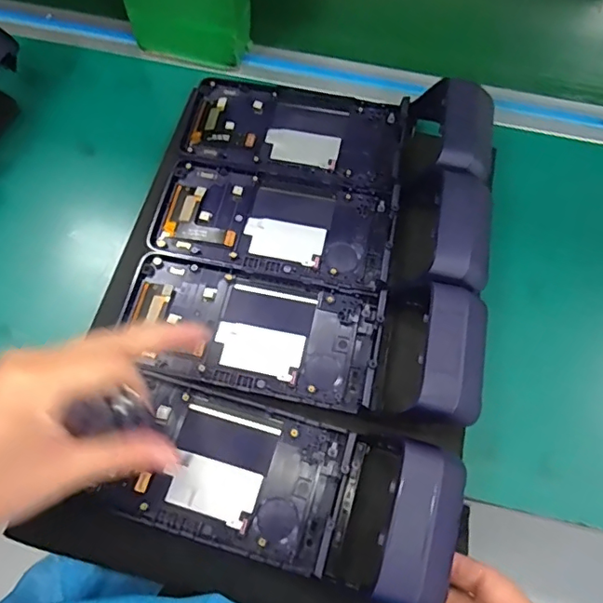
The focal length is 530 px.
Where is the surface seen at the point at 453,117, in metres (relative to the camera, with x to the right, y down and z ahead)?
(0.103, -0.124, 0.359)

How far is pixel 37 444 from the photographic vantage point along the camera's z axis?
0.748 ft

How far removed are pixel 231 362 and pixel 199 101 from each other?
0.718 feet

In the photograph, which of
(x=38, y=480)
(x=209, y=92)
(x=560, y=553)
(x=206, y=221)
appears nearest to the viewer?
(x=38, y=480)

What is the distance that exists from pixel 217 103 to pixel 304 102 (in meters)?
0.070

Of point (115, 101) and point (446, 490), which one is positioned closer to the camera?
point (446, 490)

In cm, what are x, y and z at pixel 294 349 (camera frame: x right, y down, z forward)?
(-0.4, 3.0, 33.8)

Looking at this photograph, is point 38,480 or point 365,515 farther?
point 365,515

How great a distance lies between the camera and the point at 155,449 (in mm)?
251

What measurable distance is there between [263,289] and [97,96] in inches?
9.25

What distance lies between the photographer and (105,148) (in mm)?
427

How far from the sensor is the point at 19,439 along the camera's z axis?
0.224 metres

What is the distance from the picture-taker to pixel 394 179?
37.8 centimetres

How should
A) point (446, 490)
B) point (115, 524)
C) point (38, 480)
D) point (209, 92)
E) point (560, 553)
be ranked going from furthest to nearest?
1. point (560, 553)
2. point (209, 92)
3. point (115, 524)
4. point (446, 490)
5. point (38, 480)

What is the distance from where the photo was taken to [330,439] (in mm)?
313

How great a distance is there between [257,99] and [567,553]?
1291mm

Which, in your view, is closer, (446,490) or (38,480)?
(38,480)

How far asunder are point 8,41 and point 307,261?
287mm

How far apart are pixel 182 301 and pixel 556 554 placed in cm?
128.5

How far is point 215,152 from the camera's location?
402 millimetres

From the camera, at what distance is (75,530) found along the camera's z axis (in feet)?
0.965

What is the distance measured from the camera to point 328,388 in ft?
1.069

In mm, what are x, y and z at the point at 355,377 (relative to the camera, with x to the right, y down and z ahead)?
(33, 47, 332)
